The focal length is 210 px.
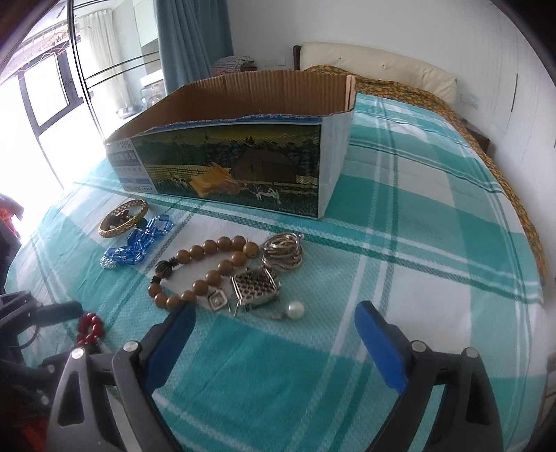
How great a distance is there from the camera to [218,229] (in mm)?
173

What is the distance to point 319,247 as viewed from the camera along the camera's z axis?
0.504 feet

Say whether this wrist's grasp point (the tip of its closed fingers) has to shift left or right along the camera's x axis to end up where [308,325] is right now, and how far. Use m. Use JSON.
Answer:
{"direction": "right", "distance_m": 0.019}

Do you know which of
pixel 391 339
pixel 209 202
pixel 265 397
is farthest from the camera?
pixel 209 202

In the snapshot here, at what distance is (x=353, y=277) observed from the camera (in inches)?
5.31

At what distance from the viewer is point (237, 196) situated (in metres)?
0.180

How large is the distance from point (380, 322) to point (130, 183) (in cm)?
29.3

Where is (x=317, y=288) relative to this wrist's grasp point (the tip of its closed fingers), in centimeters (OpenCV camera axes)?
(2.7, -0.6, 0.4)

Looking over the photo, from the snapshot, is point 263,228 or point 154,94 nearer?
point 263,228

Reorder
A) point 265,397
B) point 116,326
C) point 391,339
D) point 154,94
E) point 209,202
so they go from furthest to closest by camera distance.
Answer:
point 154,94 → point 209,202 → point 116,326 → point 265,397 → point 391,339

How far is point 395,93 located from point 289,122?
1999mm

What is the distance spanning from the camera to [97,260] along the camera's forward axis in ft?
0.540

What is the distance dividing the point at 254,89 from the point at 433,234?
301mm

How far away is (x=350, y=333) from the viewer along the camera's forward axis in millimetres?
112

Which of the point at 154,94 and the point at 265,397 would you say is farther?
the point at 154,94

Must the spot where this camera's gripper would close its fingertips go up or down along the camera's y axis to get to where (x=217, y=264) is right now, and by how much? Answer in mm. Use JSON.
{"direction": "up", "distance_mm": 20}

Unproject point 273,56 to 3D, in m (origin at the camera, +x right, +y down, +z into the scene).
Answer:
(-0.006, -2.060, 1.735)

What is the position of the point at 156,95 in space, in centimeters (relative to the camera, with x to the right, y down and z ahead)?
(-136.0, -167.7, 175.4)

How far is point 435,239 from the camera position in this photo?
14.5cm

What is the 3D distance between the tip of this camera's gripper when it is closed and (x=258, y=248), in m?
0.040

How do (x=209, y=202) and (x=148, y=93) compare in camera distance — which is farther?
(x=148, y=93)

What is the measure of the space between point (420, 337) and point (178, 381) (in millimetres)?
151

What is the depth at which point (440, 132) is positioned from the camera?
300mm

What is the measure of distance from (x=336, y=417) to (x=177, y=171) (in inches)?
8.77

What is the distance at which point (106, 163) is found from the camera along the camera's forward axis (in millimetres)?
337

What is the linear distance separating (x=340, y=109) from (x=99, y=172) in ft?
1.505

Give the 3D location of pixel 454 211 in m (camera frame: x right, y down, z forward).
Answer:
(0.189, -0.030, 0.162)
